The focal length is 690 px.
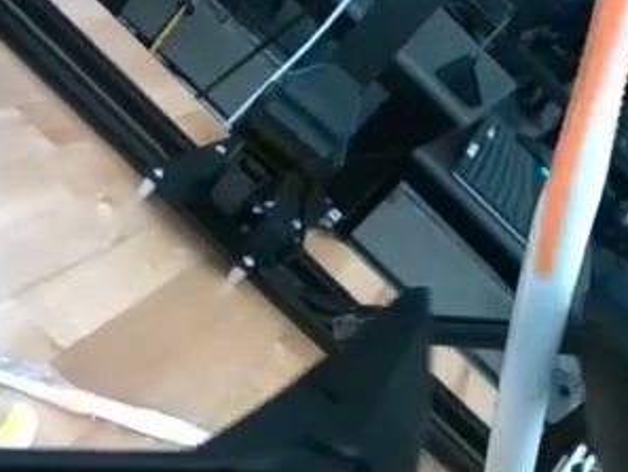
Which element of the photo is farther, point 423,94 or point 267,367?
point 423,94

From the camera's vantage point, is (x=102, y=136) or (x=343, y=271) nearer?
(x=102, y=136)

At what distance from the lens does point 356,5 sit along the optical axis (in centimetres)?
95.8

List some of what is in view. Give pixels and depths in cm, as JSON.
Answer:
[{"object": "orange-and-white toothbrush", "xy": [590, 87], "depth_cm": 10.1}]

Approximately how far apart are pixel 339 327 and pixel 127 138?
0.251 metres

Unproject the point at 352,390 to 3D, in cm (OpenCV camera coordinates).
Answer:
(0.4, 1.6, 7.2)

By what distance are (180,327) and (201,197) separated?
0.131 metres

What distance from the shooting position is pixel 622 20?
0.098m

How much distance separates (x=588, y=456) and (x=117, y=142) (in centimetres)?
49.5

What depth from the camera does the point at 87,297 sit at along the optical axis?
0.508 metres

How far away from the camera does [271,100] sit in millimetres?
556

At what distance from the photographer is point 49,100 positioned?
0.633 meters

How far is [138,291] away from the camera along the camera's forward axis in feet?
1.776

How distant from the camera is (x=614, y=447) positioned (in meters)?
0.084

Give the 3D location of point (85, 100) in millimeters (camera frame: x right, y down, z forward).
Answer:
(-198, -121, 644)

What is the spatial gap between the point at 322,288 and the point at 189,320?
145 mm

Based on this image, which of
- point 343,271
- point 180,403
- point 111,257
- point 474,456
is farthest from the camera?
point 343,271

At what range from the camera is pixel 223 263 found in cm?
62.7
